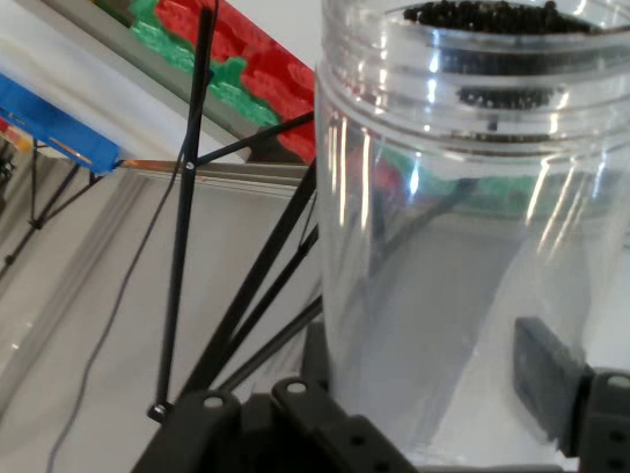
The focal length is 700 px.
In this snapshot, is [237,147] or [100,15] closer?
[237,147]

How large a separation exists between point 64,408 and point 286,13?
1.971m

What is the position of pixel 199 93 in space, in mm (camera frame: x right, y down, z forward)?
(-138, -172, 836)

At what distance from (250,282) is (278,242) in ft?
0.203

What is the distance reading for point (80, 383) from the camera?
2.263m

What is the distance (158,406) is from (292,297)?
470 millimetres

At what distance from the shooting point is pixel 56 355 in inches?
102.31

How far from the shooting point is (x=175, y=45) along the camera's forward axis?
1.070 m

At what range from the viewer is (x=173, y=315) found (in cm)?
86.3

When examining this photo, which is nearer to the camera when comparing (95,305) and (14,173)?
(95,305)

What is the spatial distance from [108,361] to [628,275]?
68.45 inches

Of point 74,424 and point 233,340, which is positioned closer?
point 233,340

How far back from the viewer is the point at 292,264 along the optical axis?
3.368ft

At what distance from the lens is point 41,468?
218.5 centimetres

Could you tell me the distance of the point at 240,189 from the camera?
188.6 cm

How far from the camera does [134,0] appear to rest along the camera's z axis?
3.598ft

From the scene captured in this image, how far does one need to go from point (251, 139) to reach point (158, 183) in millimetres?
1831

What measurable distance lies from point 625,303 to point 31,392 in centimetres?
237.1

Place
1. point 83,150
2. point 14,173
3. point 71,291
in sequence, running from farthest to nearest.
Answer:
point 14,173
point 71,291
point 83,150

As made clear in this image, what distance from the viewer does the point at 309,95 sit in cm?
97.6

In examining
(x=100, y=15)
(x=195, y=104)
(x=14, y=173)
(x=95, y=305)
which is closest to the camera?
(x=195, y=104)

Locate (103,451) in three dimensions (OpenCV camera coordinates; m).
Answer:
(-0.573, 0.583, 1.901)

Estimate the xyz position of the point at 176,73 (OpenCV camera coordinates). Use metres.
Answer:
(-0.238, -0.281, 1.202)
